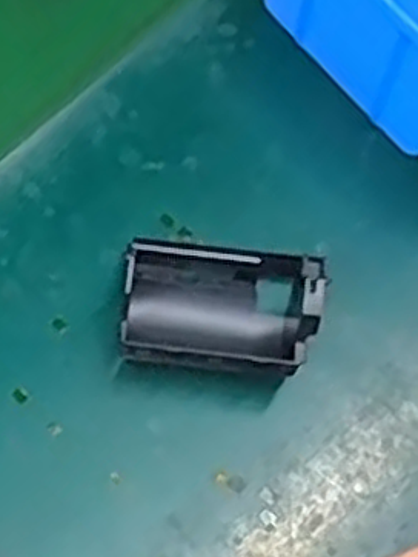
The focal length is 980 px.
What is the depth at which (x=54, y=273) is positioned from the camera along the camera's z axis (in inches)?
14.84

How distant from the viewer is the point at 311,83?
0.433 m

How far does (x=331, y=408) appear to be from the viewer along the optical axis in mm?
366

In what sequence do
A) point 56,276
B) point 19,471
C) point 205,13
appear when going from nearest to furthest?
point 19,471 < point 56,276 < point 205,13

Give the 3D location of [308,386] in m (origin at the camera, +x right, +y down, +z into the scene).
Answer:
(0.037, 0.041, 0.370)

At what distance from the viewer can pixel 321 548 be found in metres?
0.339

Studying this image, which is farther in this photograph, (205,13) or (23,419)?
(205,13)

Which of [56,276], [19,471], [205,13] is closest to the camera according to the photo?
[19,471]

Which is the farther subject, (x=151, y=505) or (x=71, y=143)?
(x=71, y=143)

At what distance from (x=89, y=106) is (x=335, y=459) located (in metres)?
0.174

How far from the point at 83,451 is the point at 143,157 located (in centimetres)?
12.7

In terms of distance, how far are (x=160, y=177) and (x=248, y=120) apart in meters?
0.046

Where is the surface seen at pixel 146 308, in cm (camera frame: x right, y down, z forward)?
(-2.3, 1.1, 36.9)

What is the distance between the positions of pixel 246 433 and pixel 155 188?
10.7 centimetres

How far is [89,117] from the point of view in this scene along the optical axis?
1.345 feet

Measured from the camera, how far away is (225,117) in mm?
418

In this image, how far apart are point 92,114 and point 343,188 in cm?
10.6

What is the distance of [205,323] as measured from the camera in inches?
14.56

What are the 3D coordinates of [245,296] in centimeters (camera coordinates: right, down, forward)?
(1.3, 0.7, 37.5)

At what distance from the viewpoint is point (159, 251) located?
376mm

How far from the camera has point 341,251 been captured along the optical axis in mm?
397
